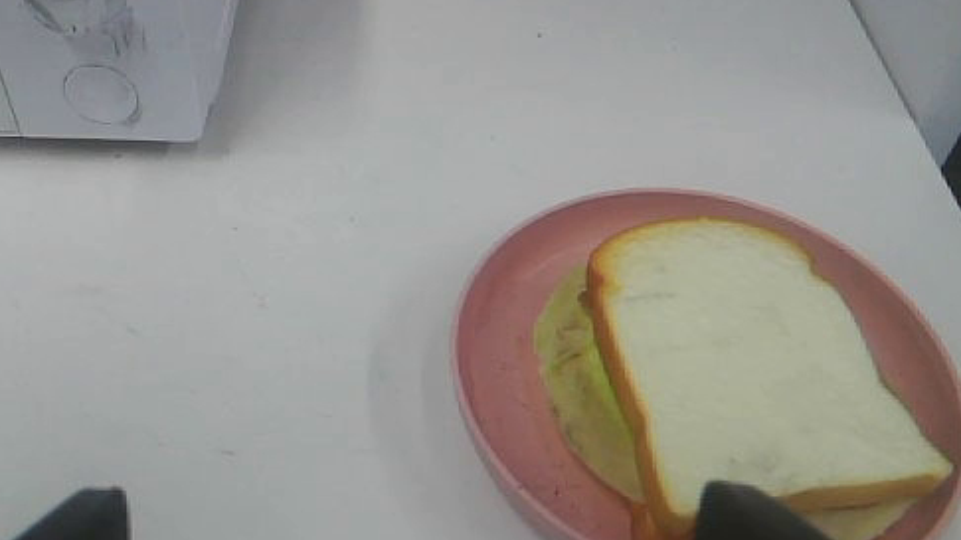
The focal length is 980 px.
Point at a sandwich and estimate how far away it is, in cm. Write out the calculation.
Position in the image: (758, 368)
Endpoints: (602, 479), (851, 315)
Apparent span = sqrt((851 - 602)^2 + (479 - 315)^2) = 298 px
Physical span ≈ 12.4 cm
Depth = focal length * physical span / apparent span = 980 * 12.4 / 298 = 40.8 cm
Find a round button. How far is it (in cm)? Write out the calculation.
Position in the image: (99, 95)
Endpoints: (66, 95), (137, 95)
Apparent span = 137 - 66 = 71 px
Physical span ≈ 3.5 cm
Depth = focal length * physical span / apparent span = 980 * 3.5 / 71 = 48.3 cm
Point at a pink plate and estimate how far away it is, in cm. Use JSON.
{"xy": [501, 408], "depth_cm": 41.6}
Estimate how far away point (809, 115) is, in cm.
56.9
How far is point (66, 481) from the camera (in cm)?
40.0
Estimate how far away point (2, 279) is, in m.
0.47
